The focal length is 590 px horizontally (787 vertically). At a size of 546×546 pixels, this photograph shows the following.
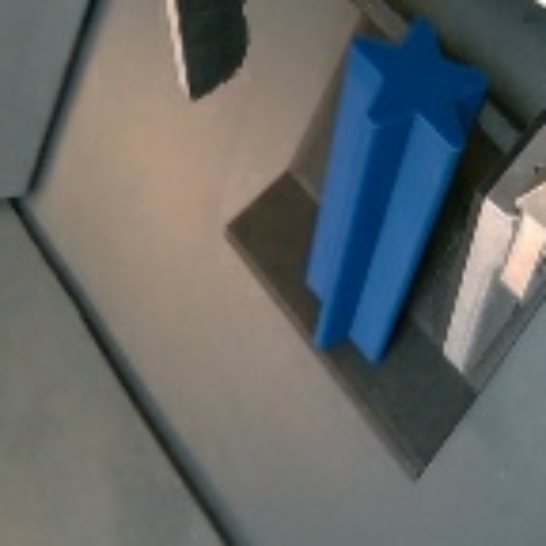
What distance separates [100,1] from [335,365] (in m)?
0.227

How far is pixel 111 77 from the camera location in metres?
0.360

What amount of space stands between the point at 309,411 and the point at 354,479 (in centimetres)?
3.4

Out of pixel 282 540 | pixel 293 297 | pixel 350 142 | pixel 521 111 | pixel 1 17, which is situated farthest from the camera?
pixel 1 17

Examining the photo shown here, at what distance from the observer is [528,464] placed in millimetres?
244

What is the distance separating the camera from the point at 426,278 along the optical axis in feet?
0.840

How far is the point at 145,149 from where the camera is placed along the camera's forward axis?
34.9 centimetres

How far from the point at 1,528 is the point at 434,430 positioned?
24.6 cm

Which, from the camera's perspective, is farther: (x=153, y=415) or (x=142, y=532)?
(x=153, y=415)

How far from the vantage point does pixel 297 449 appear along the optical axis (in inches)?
12.11

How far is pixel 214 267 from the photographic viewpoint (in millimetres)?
329

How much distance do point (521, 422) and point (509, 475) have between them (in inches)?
0.74

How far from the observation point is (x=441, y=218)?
25.1cm

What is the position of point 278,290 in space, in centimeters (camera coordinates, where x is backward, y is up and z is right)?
(-26.3, -0.6, 0.3)

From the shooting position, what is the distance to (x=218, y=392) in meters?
0.334

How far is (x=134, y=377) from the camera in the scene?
36.9cm

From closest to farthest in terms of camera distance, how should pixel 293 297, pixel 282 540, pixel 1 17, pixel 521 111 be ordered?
pixel 521 111 → pixel 293 297 → pixel 282 540 → pixel 1 17

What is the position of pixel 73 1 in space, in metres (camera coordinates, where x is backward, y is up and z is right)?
(-0.355, 0.119, -0.117)

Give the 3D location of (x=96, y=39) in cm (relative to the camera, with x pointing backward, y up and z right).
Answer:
(-36.4, 10.5, -10.6)

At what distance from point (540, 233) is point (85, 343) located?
32.0 cm

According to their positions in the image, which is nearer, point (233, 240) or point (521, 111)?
point (521, 111)

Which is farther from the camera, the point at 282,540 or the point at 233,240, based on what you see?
the point at 282,540

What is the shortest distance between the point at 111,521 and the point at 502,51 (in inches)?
10.65
